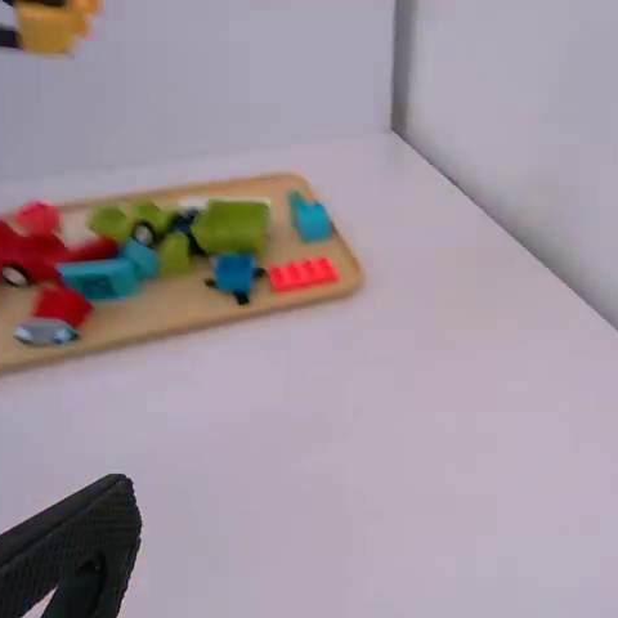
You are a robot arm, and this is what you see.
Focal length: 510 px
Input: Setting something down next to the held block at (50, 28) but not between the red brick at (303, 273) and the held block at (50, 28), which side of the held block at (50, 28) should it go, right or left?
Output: left
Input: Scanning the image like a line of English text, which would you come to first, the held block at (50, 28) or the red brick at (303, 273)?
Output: the held block
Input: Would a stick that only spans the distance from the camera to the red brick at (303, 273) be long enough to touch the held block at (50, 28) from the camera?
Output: yes
